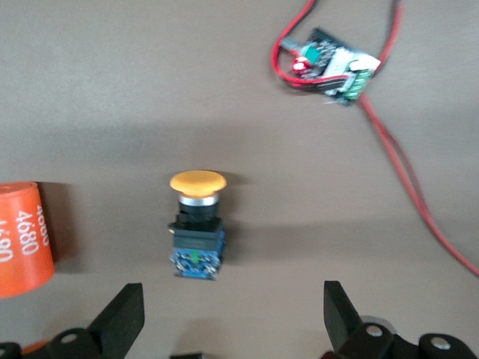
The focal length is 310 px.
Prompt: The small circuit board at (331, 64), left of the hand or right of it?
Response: right

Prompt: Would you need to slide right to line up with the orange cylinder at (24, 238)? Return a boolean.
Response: false

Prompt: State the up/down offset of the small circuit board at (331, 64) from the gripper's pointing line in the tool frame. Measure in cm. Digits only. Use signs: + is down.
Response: -13.2

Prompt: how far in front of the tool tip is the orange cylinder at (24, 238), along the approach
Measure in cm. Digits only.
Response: 6.6

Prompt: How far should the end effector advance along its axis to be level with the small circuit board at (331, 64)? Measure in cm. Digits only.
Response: 5.3

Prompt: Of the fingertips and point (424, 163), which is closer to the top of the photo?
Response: point (424, 163)

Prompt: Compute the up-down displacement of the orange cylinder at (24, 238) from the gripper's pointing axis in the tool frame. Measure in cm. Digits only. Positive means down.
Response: -0.7

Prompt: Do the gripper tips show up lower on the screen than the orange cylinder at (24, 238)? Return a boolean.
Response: true

